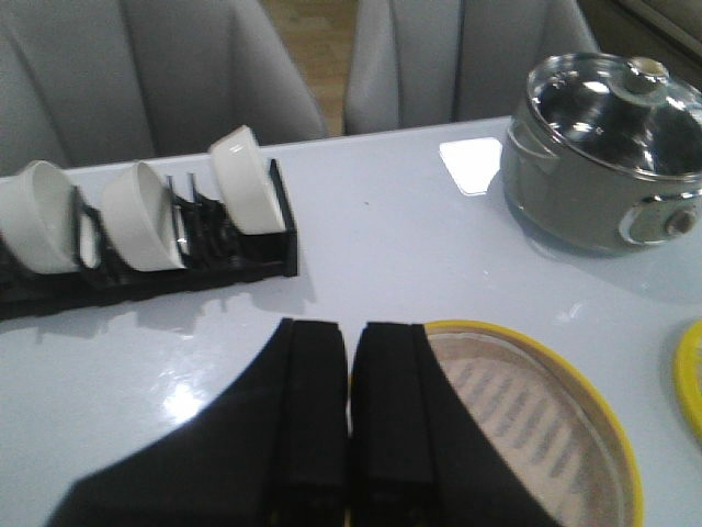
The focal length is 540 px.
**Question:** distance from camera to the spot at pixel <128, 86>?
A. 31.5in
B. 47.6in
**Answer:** A. 31.5in

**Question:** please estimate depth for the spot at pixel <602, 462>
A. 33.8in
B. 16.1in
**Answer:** B. 16.1in

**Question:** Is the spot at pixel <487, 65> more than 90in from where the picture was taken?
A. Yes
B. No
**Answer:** B. No

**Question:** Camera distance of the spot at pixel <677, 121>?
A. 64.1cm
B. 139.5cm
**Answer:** A. 64.1cm

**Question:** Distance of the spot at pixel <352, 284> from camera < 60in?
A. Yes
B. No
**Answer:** A. Yes

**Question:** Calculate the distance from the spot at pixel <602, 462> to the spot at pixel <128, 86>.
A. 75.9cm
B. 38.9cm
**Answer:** A. 75.9cm

